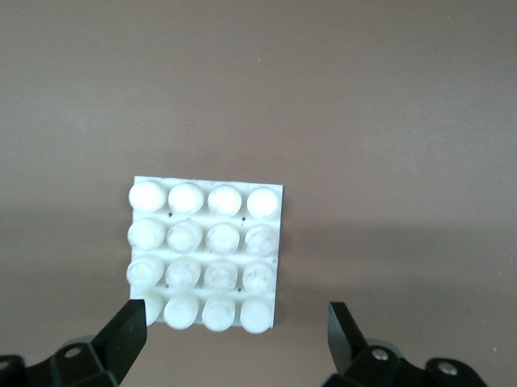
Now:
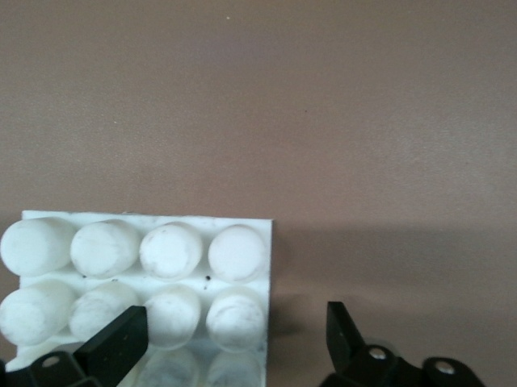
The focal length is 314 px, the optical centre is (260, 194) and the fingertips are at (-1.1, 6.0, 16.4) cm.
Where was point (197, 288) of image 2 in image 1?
[237, 224]
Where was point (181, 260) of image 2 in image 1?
[232, 204]
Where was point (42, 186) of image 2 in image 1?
[145, 161]
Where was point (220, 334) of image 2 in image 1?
[253, 247]
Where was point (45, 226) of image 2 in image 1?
[154, 184]
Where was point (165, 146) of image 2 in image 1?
[218, 138]
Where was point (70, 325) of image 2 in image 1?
[168, 241]
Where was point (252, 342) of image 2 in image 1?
[270, 254]
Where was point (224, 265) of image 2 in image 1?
[255, 209]
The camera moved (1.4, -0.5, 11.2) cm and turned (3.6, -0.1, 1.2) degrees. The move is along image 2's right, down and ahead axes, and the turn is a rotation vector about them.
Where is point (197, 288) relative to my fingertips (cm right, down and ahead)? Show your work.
In image 1: (237, 224)
Lens distortion: small
Corrected for the turn = (237, 224) rotated by (-3.6, 0.1, -1.2) degrees = (238, 245)
Shift in y = 245 - 288 = -43 px
Pixels from centre = 245 - 194 = 51 px
Depth = (focal length · move down - pixels from centre · move ahead) / shift = (314 · (-0.5) - 51 · 11.2) / (-43) = (-157 - 571.2) / (-43) = -728.2 / (-43) = 16.9 cm
Right of the camera = (x - centre x) · depth / focal length = (197 - 260) · 16.9 / 314 = -3.4 cm
Down from the camera = (y - centre y) · depth / focal length = (288 - 194) · 16.9 / 314 = 5.1 cm
From the fingertips = (right, down, depth) - fingertips = (-3.4, 5.1, 16.9) - (-1.1, 6.0, 16.4) = (-2.3, -0.9, 0.5) cm
Between the fingers? maybe
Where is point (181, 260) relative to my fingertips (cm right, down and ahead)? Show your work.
In image 1: (232, 204)
Lens distortion: small
Corrected for the turn = (232, 204) rotated by (-3.6, 0.1, -1.2) degrees = (233, 224)
Shift in x = 233 - 181 = 52 px
Pixels from centre = 233 - 260 = -27 px
Depth = (focal length · move right - pixels from centre · move ahead) / shift = (314 · 1.4 - (-27) · 11.2) / 52 = (439.6 - (-302.4)) / 52 = 742 / 52 = 14.3 cm
Right of the camera = (x - centre x) · depth / focal length = (181 - 260) · 14.3 / 314 = -3.6 cm
Down from the camera = (y - centre y) · depth / focal length = (260 - 194) · 14.3 / 314 = 3.0 cm
From the fingertips = (right, down, depth) - fingertips = (-3.6, 3.0, 14.3) - (-1.1, 6.0, 16.4) = (-2.5, -3.0, -2.1) cm
Between the fingers? no
